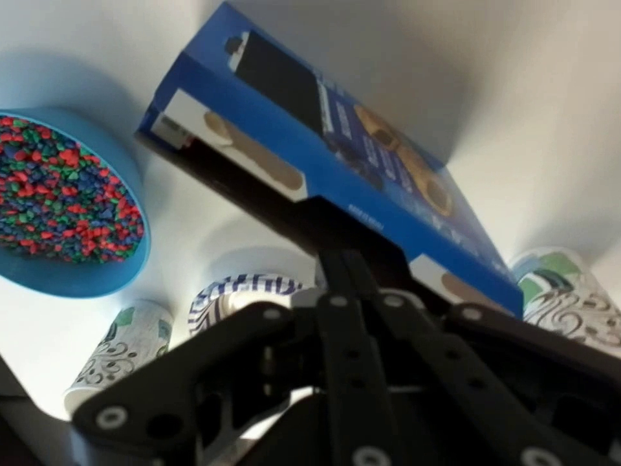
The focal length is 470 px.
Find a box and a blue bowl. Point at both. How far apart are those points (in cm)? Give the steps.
Box: pixel (253, 122), depth ≈ 19.0 cm
Blue bowl: pixel (55, 277), depth ≈ 42.1 cm
Gap across the image ≈ 19.3 cm
Depth gap = 42.1 − 19.0 = 23.1 cm
Distance = √(gap across the image² + depth gap²) = √(19.3² + 23.1²) = 30.1 cm
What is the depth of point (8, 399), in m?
1.253
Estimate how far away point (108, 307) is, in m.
0.523
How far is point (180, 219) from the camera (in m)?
0.426
